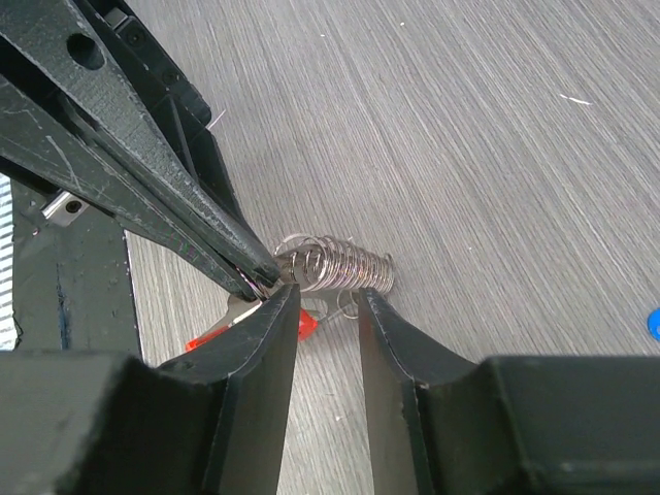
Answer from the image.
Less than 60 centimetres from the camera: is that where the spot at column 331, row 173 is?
yep
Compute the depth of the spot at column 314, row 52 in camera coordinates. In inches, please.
Approximately 14.4 inches.
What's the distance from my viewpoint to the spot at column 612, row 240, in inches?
It's roughly 10.5 inches from the lens.
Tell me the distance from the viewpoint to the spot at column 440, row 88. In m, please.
0.330 metres or so.
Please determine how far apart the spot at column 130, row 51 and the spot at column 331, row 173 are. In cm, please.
Looks like 19.9 centimetres.
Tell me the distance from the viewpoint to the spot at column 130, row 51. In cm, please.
Around 13.3 centimetres.
